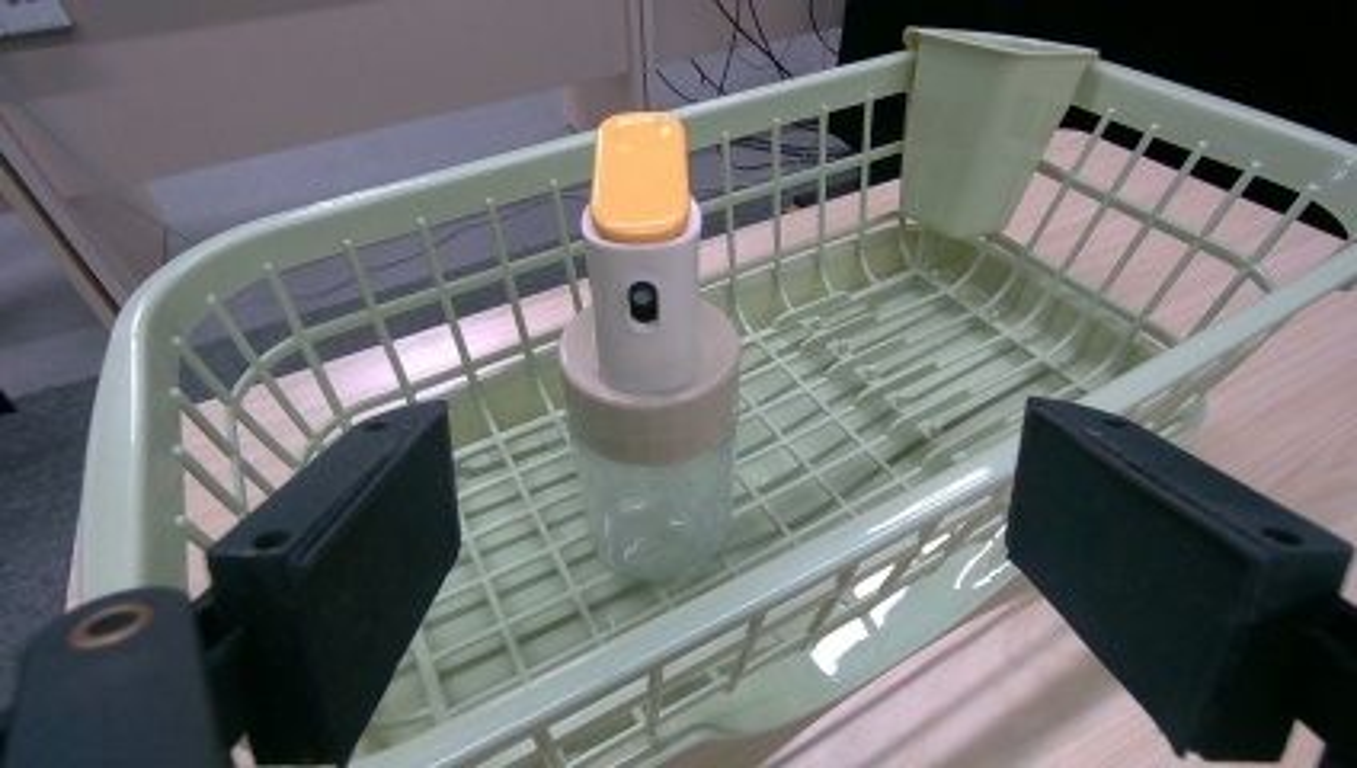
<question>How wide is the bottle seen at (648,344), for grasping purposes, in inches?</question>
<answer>2.2 in</answer>
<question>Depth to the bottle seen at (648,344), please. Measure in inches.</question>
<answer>7.7 in</answer>
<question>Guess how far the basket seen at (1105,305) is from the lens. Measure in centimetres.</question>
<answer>35.2 cm</answer>
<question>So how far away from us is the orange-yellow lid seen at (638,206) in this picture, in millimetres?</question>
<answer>178 mm</answer>
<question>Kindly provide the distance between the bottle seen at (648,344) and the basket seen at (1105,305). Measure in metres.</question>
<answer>0.277 m</answer>
